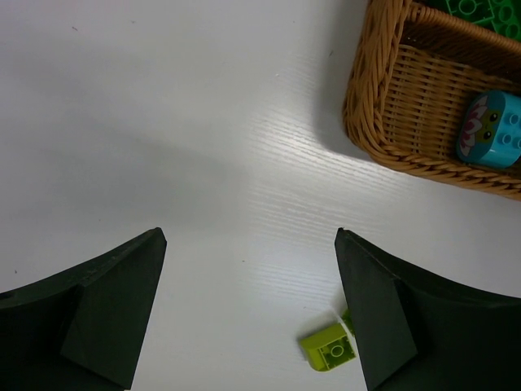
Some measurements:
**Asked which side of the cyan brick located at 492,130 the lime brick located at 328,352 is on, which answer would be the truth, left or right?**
left

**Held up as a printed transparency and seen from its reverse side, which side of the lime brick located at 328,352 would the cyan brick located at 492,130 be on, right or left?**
left

